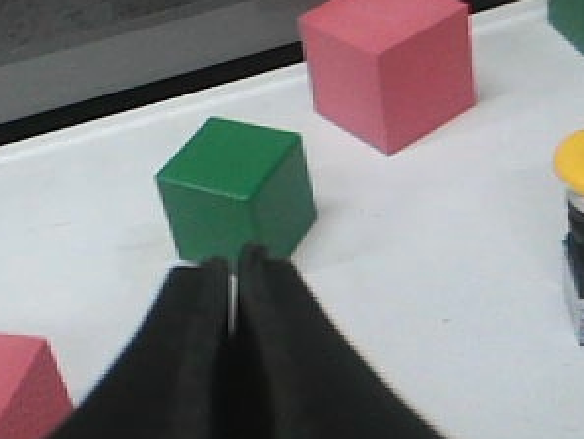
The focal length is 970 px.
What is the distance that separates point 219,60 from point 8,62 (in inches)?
4.70

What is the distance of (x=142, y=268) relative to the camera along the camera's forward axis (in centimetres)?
44.4

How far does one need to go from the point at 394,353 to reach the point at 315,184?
111 mm

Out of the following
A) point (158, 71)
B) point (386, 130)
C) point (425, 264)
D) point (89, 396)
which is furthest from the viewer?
point (158, 71)

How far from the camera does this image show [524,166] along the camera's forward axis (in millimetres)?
457

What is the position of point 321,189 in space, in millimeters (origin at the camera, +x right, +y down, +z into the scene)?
(14, -14, 468)

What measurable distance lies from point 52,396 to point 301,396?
0.906 feet

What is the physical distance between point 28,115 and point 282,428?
0.496 meters

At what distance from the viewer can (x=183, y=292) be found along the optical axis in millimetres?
102

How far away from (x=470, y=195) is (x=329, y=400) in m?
0.375

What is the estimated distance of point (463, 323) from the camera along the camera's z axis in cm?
39.4

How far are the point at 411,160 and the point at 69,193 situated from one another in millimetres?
174

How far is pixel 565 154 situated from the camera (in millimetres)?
345

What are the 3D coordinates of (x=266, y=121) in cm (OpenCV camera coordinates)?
(-1.4, -5.3, 51.9)

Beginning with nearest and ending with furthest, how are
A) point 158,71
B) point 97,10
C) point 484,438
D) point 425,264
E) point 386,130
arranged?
1. point 484,438
2. point 425,264
3. point 386,130
4. point 97,10
5. point 158,71

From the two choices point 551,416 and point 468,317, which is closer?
point 551,416

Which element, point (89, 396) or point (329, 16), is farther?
point (329, 16)

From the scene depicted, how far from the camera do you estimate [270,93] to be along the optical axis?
53.8 centimetres

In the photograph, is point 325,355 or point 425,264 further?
point 425,264

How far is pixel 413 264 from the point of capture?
42.1cm

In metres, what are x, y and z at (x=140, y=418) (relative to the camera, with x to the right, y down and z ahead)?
(-0.012, 0.015, 0.078)

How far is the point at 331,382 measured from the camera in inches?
3.34

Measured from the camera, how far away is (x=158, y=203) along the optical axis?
478 mm
